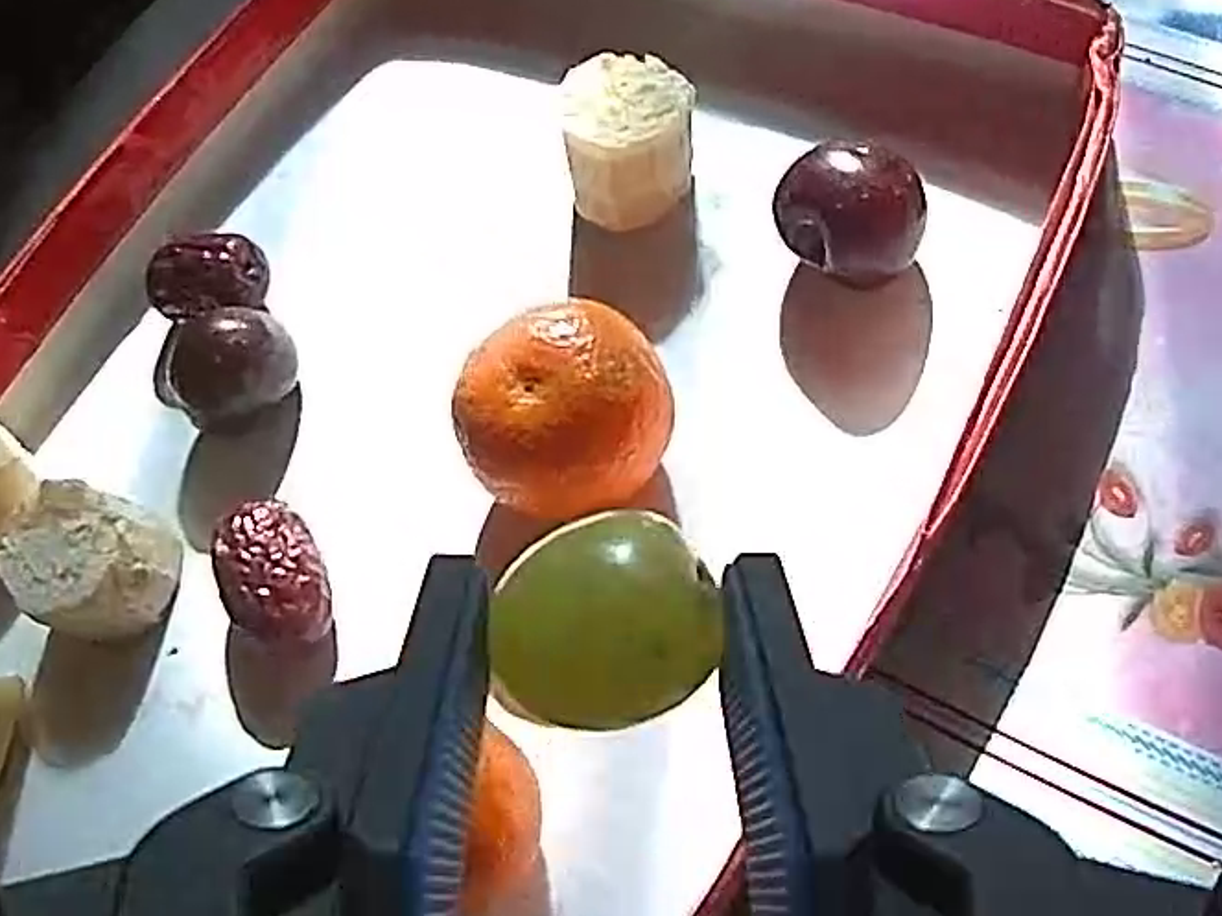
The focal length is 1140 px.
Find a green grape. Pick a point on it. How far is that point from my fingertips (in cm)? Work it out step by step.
Where the fingertips would meet: at (603, 619), depth ≈ 12.9 cm
Green grape: at (603, 625), depth ≈ 11.3 cm
Forward = object depth − fingertip depth = 11.3 − 12.9 = -1.6 cm
Right of the fingertips ≈ 0.0 cm
Down from the fingertips ≈ -0.4 cm
Total distance = √(forward² + right² + down²) = √((-1.6)² + 0.0² + (-0.4)²) = 1.6 cm
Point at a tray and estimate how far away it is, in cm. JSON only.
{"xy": [367, 118], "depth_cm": 28.0}
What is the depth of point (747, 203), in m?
0.23
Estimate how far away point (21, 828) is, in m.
0.19
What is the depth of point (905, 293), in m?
0.21
